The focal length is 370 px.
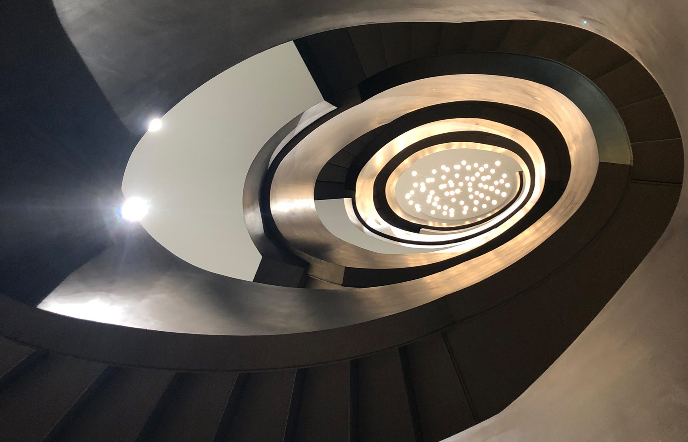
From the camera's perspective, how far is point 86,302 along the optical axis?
6.80ft

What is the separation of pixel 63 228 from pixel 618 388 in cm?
266

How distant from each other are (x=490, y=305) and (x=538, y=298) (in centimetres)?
30

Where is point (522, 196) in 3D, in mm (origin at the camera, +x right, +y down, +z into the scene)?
(3884, -533, 8062)

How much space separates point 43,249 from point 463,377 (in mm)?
2473

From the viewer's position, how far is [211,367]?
82.7 inches

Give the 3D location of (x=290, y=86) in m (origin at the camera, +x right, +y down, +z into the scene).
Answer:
(-0.58, -1.47, 4.03)

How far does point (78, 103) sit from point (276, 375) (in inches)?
72.5

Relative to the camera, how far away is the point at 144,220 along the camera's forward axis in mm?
3430

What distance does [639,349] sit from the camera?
45.6 inches

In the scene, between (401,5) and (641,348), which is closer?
(641,348)

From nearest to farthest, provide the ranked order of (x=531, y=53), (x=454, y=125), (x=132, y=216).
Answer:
(x=132, y=216), (x=531, y=53), (x=454, y=125)

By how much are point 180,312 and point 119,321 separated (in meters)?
0.39

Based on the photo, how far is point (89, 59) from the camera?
1809 millimetres

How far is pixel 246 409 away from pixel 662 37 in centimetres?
248

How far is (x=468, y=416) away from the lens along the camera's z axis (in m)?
2.10

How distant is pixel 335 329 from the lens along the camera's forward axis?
2383 millimetres

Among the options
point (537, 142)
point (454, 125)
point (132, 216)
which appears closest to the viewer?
point (132, 216)

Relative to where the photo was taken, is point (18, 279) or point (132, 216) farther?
point (132, 216)

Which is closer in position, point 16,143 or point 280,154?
point 16,143

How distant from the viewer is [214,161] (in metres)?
4.01

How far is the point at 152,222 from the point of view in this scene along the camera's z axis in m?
3.53

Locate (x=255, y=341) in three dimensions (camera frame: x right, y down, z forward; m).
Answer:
(-0.53, 0.72, 2.21)
